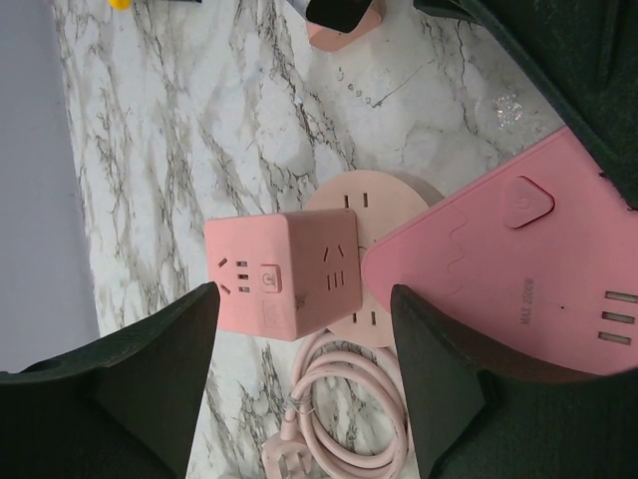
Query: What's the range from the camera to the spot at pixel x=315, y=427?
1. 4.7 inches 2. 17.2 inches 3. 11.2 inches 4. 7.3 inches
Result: 3. 11.2 inches
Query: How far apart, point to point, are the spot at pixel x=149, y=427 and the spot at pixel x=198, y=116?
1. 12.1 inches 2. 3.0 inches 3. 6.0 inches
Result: 1. 12.1 inches
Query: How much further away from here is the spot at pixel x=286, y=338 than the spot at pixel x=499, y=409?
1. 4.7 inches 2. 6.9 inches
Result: 1. 4.7 inches
